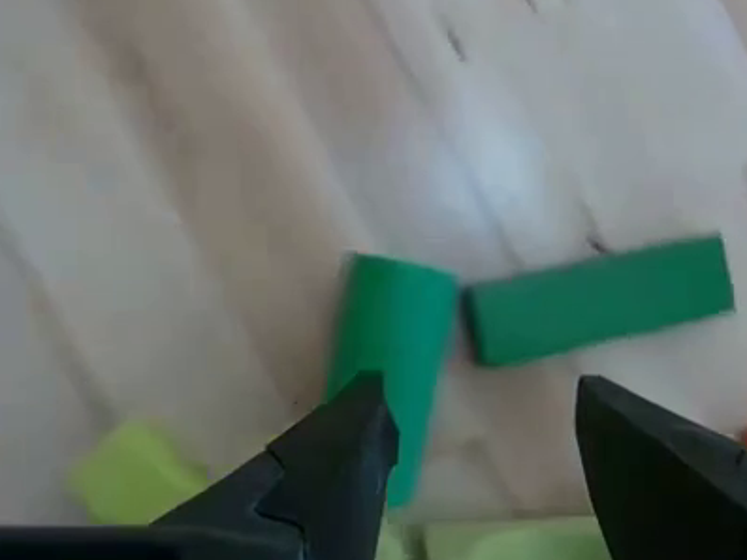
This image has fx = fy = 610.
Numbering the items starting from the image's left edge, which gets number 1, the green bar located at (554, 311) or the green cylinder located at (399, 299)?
the green cylinder

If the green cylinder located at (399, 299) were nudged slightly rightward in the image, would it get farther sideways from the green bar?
no

